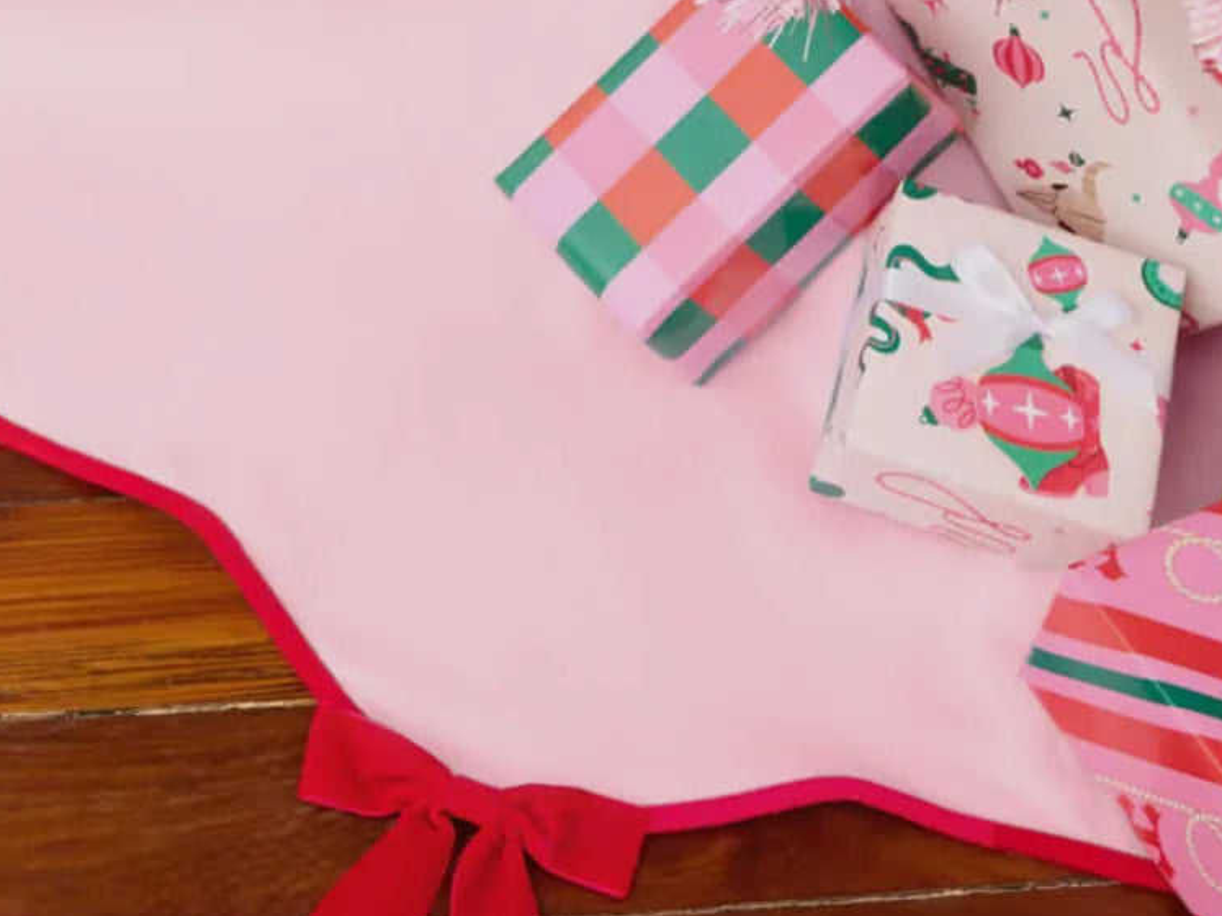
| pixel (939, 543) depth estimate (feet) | 5.4 |
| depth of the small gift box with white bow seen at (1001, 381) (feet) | 5.3 |
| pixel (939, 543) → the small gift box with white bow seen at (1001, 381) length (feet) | 0.3 |
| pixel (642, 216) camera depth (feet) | 5.6 |
